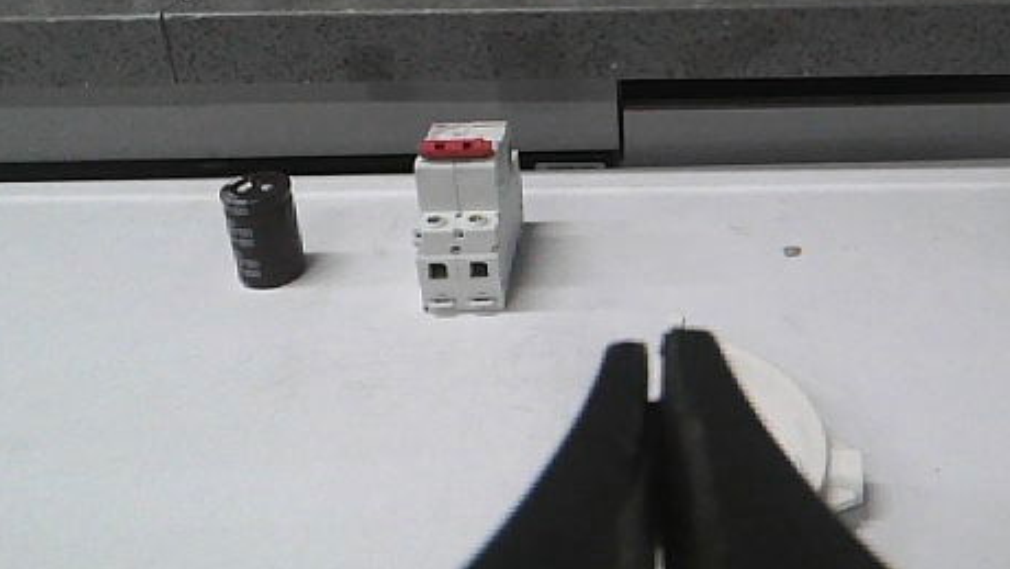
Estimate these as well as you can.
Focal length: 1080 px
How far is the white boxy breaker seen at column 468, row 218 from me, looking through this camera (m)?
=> 0.462 metres.
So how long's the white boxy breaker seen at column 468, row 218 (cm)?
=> 8.3 centimetres.
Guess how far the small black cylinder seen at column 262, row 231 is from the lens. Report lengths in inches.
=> 19.2 inches.
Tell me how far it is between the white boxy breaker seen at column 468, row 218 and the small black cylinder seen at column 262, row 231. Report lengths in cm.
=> 10.0 centimetres.
